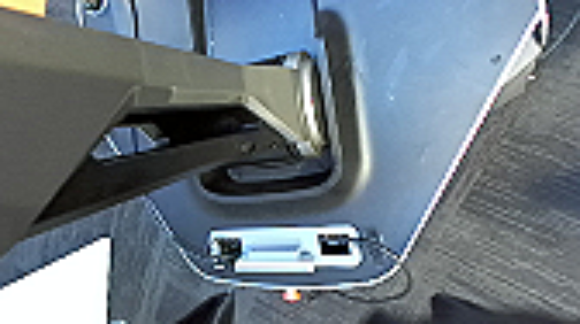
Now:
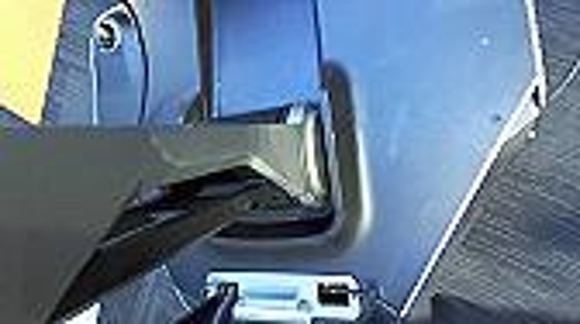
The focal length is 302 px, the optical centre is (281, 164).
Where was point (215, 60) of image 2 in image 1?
[207, 17]
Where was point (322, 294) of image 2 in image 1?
[323, 244]
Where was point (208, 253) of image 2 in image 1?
[210, 212]
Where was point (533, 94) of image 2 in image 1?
[534, 32]
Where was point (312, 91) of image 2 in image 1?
[308, 41]
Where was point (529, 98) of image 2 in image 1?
[530, 36]
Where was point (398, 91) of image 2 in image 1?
[397, 36]
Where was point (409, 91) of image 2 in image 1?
[407, 36]
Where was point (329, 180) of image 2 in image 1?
[328, 130]
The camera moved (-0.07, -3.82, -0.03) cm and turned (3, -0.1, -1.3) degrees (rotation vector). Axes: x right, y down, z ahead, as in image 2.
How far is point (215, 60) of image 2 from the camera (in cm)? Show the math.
In image 1: (207, 17)
Lens distortion: small
Without the rotation = (207, 17) rotated by (-3, 0.1, 1.3) degrees = (212, 35)
Disparity in y = 35 - 60 = -25 px
Pixels from centre = 35 - 164 = -129 px
Depth = (focal length × move down - pixels from centre × move ahead) / disparity = (302 × (-3.82) - (-129) × (-0.03)) / (-25) = (-1153.64 - 3.87) / (-25) = -1157.51 / (-25) = 46.3 cm
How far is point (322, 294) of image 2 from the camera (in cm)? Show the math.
In image 1: (323, 244)
Lens distortion: small
Without the rotation = (323, 244) rotated by (-3, 0.1, 1.3) degrees = (322, 262)
Disparity in y = 262 - 294 = -32 px
Pixels from centre = 262 - 164 = 98 px
Depth = (focal length × move down - pixels from centre × move ahead) / disparity = (302 × (-3.82) - 98 × (-0.03)) / (-32) = (-1153.64 - (-2.94)) / (-32) = -1150.7 / (-32) = 36.0 cm
